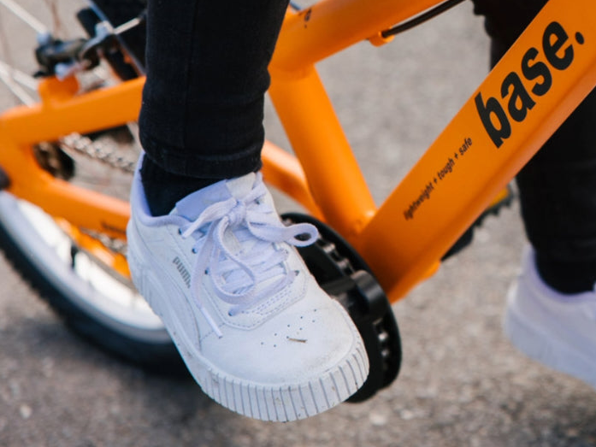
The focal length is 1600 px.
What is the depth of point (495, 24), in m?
0.894
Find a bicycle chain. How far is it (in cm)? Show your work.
Pixel: (97, 152)
Edge pixels: (61, 138), (133, 167)
Apparent size = √((133 − 61)² + (167 − 138)²) = 78 px
Physical size ≈ 5.0 cm
Distance from the camera = focal length × physical size ÷ apparent size = 1600 × 5.0 ÷ 78 = 102.6 cm
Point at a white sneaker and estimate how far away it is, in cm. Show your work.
Pixel: (244, 302)
Edge pixels: (138, 168), (329, 408)
Apparent size = √((329 − 138)² + (408 − 168)²) = 307 px
Physical size ≈ 15.2 cm
Distance from the camera = focal length × physical size ÷ apparent size = 1600 × 15.2 ÷ 307 = 79.2 cm
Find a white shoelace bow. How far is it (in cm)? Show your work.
Pixel: (242, 252)
Edge pixels: (204, 315), (266, 191)
Apparent size = √((266 − 204)² + (315 − 191)²) = 139 px
Physical size ≈ 6.9 cm
Distance from the camera = focal length × physical size ÷ apparent size = 1600 × 6.9 ÷ 139 = 79.4 cm
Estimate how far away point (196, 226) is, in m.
0.778
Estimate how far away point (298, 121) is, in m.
0.884
